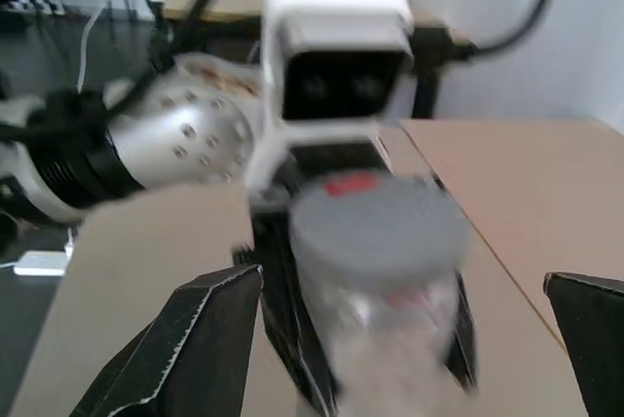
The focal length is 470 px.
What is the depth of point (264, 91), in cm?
17.6
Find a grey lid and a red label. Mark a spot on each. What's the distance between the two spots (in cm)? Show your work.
Grey lid: at (374, 230), depth ≈ 12.7 cm
Red label: at (359, 182), depth ≈ 14.6 cm
Gap across the image ≈ 1.6 cm
Depth gap = 14.6 − 12.7 = 1.9 cm
Total distance = √(gap across the image² + depth gap²) = √(1.6² + 1.9²) = 2.5 cm
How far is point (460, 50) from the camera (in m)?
0.181
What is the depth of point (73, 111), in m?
0.224
